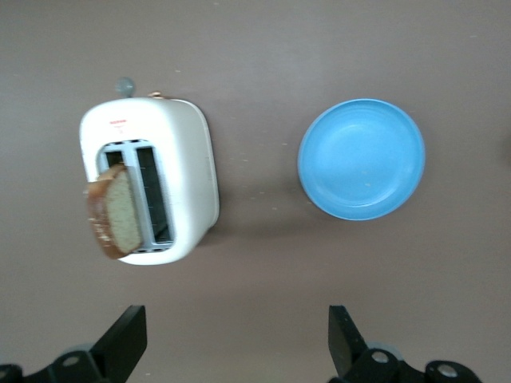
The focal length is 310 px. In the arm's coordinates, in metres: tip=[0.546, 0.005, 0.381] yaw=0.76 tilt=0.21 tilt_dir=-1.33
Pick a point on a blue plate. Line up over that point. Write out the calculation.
Blue plate: pixel (361, 155)
Where the gripper would land: (275, 170)
Gap right in the picture ≈ 0.143 m
Gap up in the picture ≈ 0.026 m
Picture right, in the arm's axes = (cos(yaw), sin(yaw)) = (cos(0.76), sin(0.76)) = (0.725, 0.689)
Picture up, in the arm's axes = (-sin(yaw), cos(yaw)) = (-0.689, 0.725)
Move = gap right · picture right + gap up · picture up = 0.143 · (0.725, 0.689) + 0.026 · (-0.689, 0.725) = (0.086, 0.117) m
Goal = tip + move = (0.546, 0.005) + (0.086, 0.117) = (0.632, 0.122) m
Length of the move = √(0.086² + 0.117²) = 0.145 m
Lined up before moving (within 0.02 m)? 0.145 ≥ 0.02, so no
